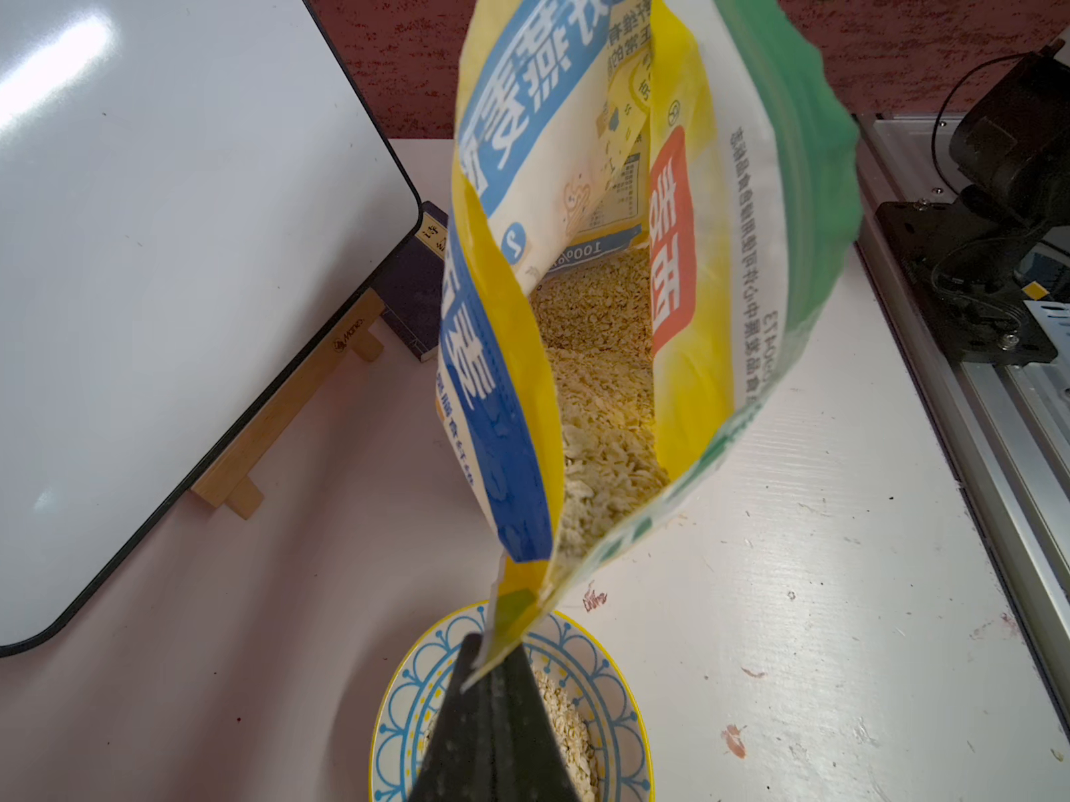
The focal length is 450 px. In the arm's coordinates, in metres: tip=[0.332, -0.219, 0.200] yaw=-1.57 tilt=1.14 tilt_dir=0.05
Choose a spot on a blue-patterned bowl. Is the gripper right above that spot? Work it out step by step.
Blue-patterned bowl: at (565, 653)
Where the gripper would land: (492, 652)
Error right in the image ≈ 0.021 m
Error up in the image ≈ 0.027 m
Image right, in the arm's axes = (cos(yaw), sin(yaw)) = (cos(-1.57), sin(-1.57)) = (0.001, -1.000)
Image up, in the arm's axes = (-sin(yaw), cos(yaw)) = (1.000, 0.001)
Move = error right × image right + error up × image up = 0.021 × (0.001, -1.000) + 0.027 × (1.000, 0.001) = (0.027, -0.021) m
Goal = tip + move = (0.332, -0.219) + (0.027, -0.021) = (0.359, -0.240) m
Distance to move = √(0.027² + (-0.021)²) = 0.034 m
Lined up (within 0.02 m)? 0.034 ≥ 0.02, so no
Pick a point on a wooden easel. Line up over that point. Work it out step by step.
Wooden easel: at (222, 486)
Where the gripper would land: (492, 652)
Error right in the image ≈ -0.188 m
Error up in the image ≈ 0.118 m
Image right, in the arm's axes = (cos(yaw), sin(yaw)) = (cos(-1.57), sin(-1.57)) = (0.001, -1.000)
Image up, in the arm's axes = (-sin(yaw), cos(yaw)) = (1.000, 0.001)
Move = error right × image right + error up × image up = -0.188 × (0.001, -1.000) + 0.118 × (1.000, 0.001) = (0.118, 0.188) m
Goal = tip + move = (0.332, -0.219) + (0.118, 0.188) = (0.450, -0.031) m
Distance to move = √(0.118² + 0.188²) = 0.222 m
Lined up before moving (within 0.02 m)? 0.222 ≥ 0.02, so no
